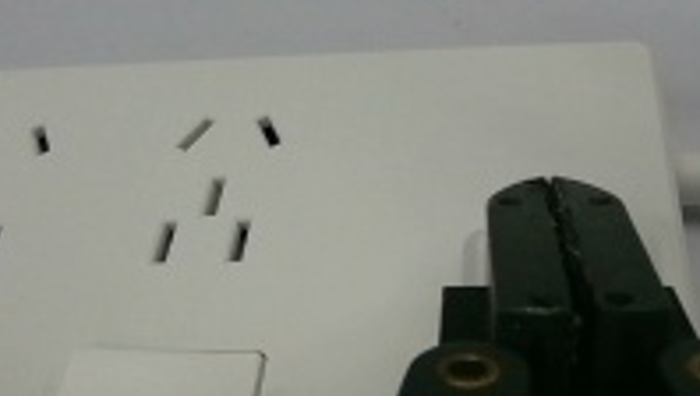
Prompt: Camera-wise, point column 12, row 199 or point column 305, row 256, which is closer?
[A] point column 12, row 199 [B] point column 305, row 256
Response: [B]

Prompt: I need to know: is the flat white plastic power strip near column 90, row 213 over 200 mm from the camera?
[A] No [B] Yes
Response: [A]

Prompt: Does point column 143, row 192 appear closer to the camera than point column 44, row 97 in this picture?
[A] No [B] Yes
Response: [B]

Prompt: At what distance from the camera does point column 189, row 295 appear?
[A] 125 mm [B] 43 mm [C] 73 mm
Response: [A]

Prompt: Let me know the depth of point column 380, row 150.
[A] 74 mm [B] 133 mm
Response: [B]

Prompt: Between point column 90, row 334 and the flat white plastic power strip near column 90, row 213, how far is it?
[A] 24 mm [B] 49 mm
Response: [A]

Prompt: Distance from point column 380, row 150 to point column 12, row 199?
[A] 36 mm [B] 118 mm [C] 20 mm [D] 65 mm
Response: [D]

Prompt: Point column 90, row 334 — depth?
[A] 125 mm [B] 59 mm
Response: [A]

